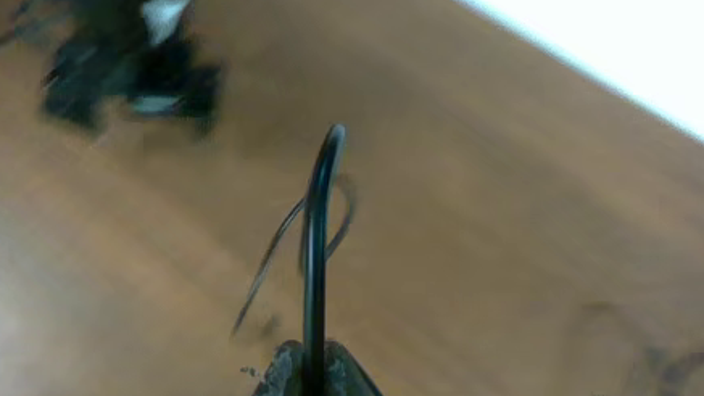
Does the camera see point (337, 387) at a greater distance than point (194, 61)? Yes or no?
no
Estimate how far point (679, 385) lies from point (33, 338) in the physical scene. In cm, please. Tell me briefly.
Best guess: 57.4cm.
Depth to point (33, 338), please. In cm, please. Answer in a sentence.
The depth is 43.0cm.
Point (679, 385) — depth, in cm? Tell me briefly.
Close to 49.8cm.
Calculate the distance from point (194, 61) to point (94, 192). In cm, please. Tell me briefly.
Around 17.4cm.
